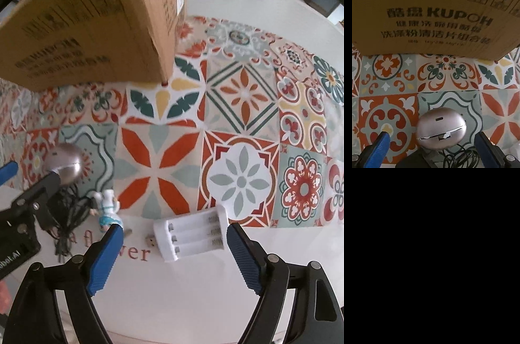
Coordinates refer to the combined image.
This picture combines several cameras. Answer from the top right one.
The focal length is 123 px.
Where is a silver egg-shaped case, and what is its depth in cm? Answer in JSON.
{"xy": [441, 127], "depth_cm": 13.5}
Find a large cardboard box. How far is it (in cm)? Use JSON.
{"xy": [433, 10], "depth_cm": 8.8}
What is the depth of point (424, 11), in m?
0.089
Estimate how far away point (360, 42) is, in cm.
12.8
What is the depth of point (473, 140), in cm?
16.3
